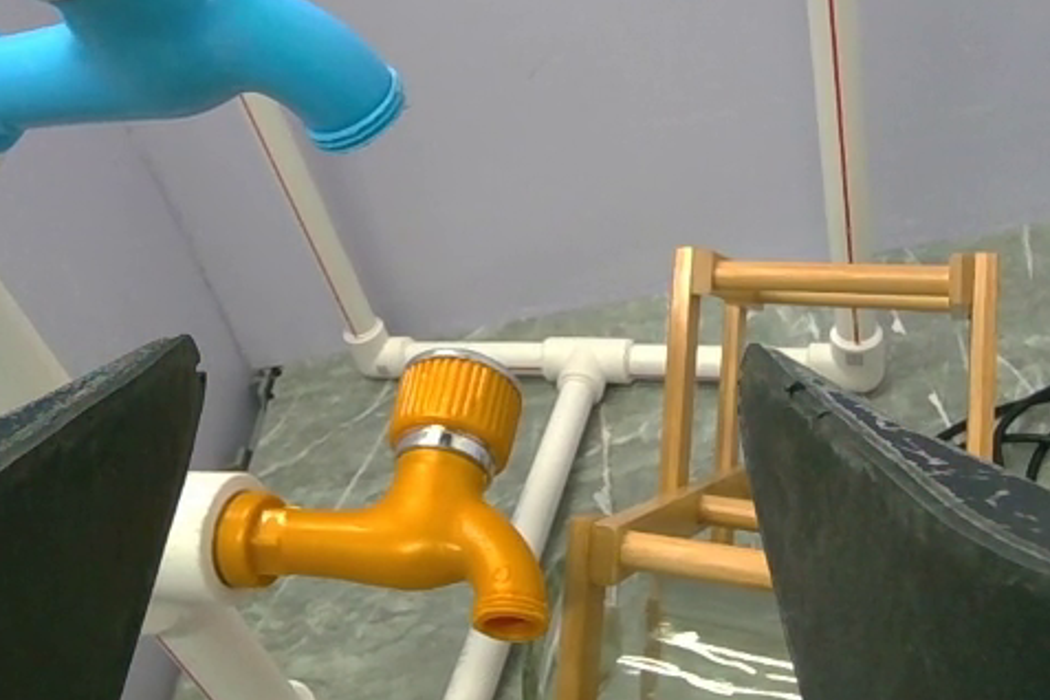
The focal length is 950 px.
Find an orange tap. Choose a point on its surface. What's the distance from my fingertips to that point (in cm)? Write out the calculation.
Where the fingertips would meet: pixel (467, 362), depth ~ 14.9 cm
Orange tap: pixel (414, 542), depth ~ 25.7 cm
Ahead = object depth - fingertip depth = 25.7 - 14.9 = 10.8 cm
Right of the fingertips ~ -1.9 cm
Down from the fingertips ~ 6.2 cm
Total distance = sqrt(ahead**2 + right**2 + down**2) = sqrt(10.8**2 + (-1.9)**2 + 6.2**2) = 12.6 cm
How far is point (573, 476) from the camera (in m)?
0.66
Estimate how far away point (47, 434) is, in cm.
10.1
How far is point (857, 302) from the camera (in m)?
0.40
